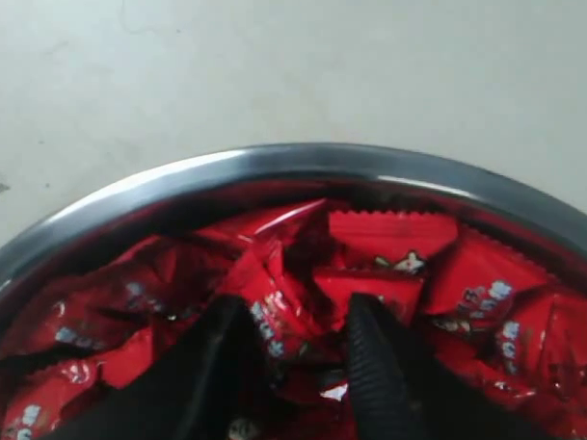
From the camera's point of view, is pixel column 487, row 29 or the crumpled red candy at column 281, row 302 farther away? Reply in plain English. Looks like pixel column 487, row 29.
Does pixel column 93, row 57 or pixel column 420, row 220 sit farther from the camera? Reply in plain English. Probably pixel column 93, row 57.
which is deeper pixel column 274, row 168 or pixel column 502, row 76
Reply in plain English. Pixel column 502, row 76 is farther.
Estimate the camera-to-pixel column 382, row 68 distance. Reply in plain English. About 139 mm.
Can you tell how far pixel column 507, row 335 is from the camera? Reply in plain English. That's 126 mm.
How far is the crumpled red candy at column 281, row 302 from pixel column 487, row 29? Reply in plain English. 99 mm or so.
